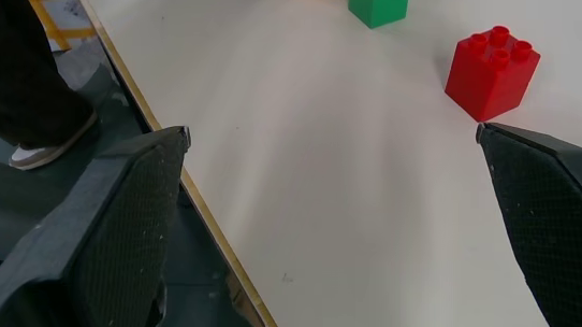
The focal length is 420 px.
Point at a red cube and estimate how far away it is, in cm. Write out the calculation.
Location: (493, 72)
Edge pixels: (469, 115), (508, 30)
Apparent size = sqrt((508 - 469)**2 + (115 - 30)**2) = 94 px
Actual size ~ 5.1 cm
Distance = focal length * actual size / apparent size = 420 * 5.1 / 94 = 22.8 cm
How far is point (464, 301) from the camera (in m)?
0.170
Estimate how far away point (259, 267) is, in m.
0.185
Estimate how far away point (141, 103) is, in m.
0.259
